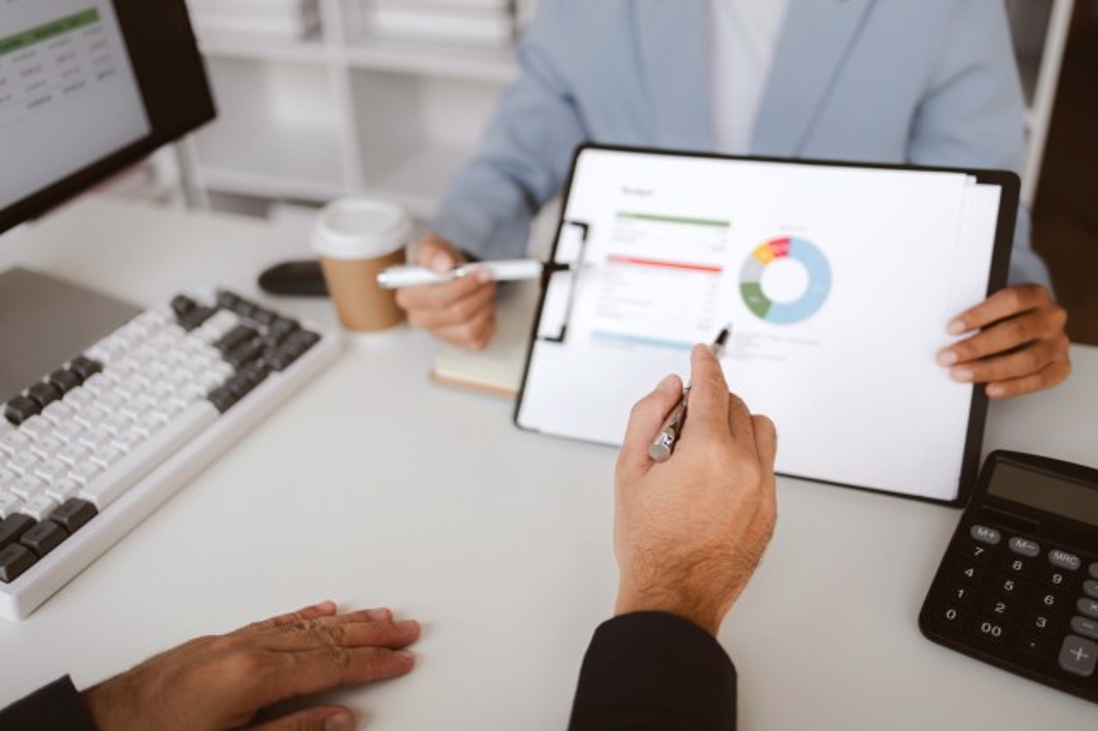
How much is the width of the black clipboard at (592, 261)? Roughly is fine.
21cm.

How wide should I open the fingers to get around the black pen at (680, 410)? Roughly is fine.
1cm.

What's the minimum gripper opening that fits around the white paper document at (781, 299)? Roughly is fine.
21cm.

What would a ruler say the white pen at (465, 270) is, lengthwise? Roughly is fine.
14cm.

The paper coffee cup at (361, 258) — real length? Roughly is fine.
10cm.

